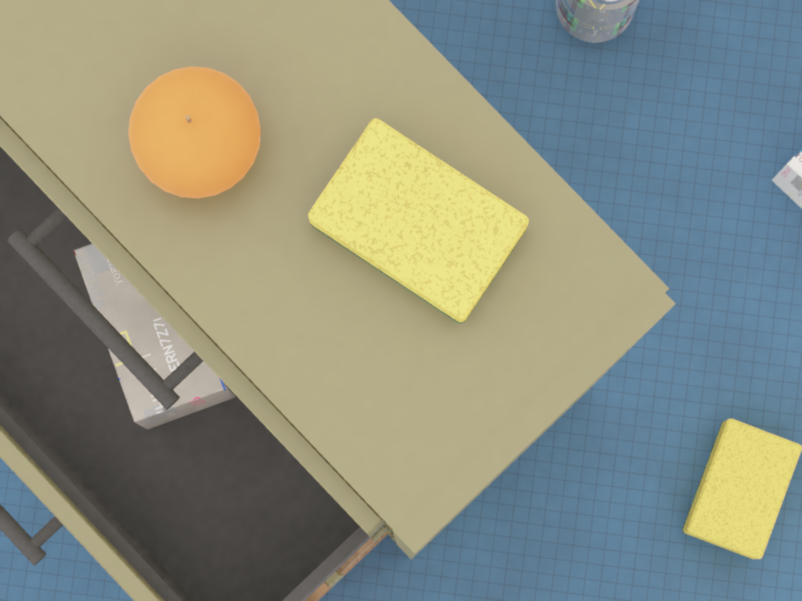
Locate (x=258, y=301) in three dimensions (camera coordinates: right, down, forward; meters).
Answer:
(-0.080, 0.001, 1.319)

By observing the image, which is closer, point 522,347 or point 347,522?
point 522,347

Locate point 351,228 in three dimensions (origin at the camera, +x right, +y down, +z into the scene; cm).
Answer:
(-2.7, -4.0, 129.4)

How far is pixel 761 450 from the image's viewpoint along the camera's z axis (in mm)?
1897

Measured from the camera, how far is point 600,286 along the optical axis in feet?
4.33

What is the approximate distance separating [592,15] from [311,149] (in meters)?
0.60

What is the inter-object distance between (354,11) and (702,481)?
0.71 m

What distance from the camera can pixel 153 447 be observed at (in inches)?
61.06

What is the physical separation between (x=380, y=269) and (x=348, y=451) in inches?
4.05

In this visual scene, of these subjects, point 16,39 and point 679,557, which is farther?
point 679,557

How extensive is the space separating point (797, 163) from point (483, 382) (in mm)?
649

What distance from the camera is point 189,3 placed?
4.391ft

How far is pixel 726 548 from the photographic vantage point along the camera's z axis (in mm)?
1923

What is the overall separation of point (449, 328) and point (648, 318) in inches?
4.37

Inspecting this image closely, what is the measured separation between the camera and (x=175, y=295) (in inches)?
51.94

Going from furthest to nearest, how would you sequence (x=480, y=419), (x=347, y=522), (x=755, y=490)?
(x=755, y=490), (x=347, y=522), (x=480, y=419)

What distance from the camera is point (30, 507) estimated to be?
1.93 metres

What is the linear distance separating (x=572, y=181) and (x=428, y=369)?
0.68m

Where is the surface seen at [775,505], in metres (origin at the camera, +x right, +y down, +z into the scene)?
(0.301, 0.165, 1.892)

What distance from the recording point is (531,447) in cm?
193.7

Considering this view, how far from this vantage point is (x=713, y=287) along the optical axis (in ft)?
6.41

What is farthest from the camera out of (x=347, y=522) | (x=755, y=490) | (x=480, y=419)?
(x=755, y=490)
